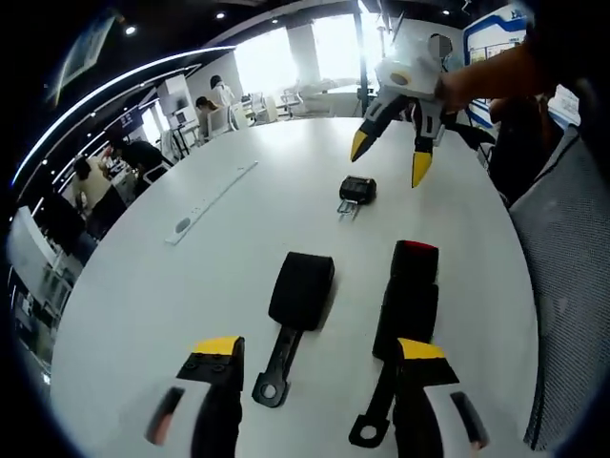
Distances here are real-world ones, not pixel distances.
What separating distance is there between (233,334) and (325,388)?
0.111m

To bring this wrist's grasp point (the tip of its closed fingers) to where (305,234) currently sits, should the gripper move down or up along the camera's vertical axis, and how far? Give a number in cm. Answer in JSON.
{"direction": "up", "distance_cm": 7.1}

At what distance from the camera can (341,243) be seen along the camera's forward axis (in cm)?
24.9

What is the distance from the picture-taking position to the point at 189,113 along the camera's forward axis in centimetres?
235.5

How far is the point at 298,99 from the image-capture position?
303.8cm

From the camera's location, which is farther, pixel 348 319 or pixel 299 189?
pixel 299 189

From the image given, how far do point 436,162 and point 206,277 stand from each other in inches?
19.29

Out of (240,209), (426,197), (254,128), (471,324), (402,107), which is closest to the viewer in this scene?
(471,324)

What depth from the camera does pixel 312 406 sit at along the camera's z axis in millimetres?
131

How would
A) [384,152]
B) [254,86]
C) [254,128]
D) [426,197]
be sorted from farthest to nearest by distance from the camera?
1. [254,86]
2. [254,128]
3. [384,152]
4. [426,197]

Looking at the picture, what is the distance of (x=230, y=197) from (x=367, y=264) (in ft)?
0.973

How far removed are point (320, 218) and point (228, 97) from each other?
3.057 metres

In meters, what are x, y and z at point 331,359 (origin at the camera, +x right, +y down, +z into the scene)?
(0.015, 0.104, 0.161)

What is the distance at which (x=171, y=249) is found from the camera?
0.296 m

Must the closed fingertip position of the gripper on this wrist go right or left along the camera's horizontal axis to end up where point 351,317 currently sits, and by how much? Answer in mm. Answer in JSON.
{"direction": "right", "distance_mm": 32}

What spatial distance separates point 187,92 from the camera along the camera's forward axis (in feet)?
7.611

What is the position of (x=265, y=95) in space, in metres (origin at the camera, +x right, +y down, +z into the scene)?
(-0.989, -2.958, 3.160)

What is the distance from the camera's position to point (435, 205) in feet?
0.894

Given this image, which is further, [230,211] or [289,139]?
[289,139]

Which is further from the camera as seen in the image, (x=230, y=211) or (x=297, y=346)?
(x=230, y=211)

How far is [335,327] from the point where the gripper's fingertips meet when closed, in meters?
0.070

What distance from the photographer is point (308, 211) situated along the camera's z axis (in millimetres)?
302

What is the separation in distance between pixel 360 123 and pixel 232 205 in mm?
555

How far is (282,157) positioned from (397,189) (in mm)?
297

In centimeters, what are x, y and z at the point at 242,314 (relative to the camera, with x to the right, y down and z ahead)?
(-8.0, 7.8, 20.3)

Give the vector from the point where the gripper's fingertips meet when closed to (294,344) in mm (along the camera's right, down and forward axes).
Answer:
(-22, 36, 57)

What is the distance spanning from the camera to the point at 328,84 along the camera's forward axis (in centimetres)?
282.7
